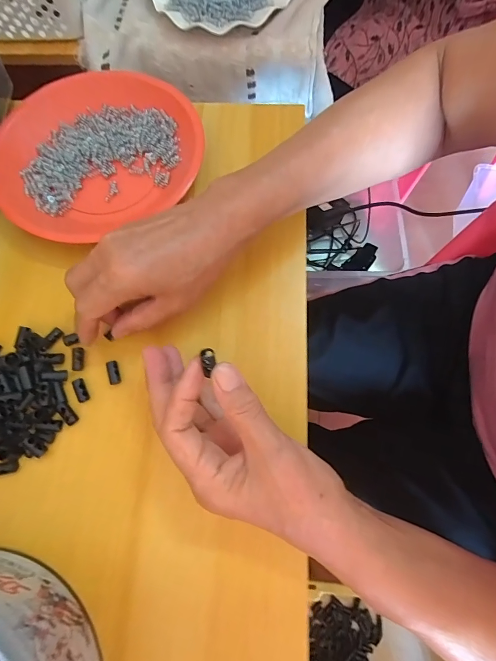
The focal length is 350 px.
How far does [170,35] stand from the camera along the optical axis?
43.1cm

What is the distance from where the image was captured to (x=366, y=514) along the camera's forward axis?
223 millimetres

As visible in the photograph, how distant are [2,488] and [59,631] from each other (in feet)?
0.34

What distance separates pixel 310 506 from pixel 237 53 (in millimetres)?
503

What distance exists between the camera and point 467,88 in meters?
0.24

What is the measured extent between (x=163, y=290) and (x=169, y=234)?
1.48 inches

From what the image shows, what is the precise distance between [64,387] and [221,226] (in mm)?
176

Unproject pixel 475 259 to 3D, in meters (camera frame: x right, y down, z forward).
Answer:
(0.283, -0.088, 0.439)

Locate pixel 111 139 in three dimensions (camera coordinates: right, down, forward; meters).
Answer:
(-0.134, -0.187, 0.339)

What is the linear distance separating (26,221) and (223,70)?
0.33 meters

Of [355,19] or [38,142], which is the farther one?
[355,19]

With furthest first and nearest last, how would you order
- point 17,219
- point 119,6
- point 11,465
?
1. point 119,6
2. point 17,219
3. point 11,465

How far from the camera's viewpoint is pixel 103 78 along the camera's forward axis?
35.4 cm

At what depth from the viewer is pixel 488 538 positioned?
1.112ft

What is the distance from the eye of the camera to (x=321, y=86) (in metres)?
0.45

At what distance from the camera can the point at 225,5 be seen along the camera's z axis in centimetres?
42.2

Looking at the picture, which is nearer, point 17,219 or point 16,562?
point 16,562

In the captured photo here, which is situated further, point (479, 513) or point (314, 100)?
point (314, 100)

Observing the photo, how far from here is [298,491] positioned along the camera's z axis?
7.69 inches

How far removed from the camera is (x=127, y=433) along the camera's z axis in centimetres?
27.4

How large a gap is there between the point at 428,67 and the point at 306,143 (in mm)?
106

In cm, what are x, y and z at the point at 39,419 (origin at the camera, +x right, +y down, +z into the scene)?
(-15.6, 6.7, 26.4)

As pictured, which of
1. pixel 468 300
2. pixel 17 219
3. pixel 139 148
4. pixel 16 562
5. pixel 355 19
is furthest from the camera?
pixel 355 19
